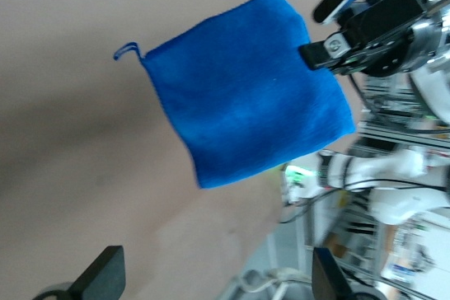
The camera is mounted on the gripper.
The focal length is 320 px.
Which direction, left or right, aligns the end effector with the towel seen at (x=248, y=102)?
Right, as far as I can tell.

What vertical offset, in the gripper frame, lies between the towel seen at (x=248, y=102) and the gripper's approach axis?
0.093 meters up in the tool frame.

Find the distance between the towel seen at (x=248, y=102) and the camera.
The camera is 0.337 meters from the towel seen at (x=248, y=102).

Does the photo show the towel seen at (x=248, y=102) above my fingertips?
Yes.

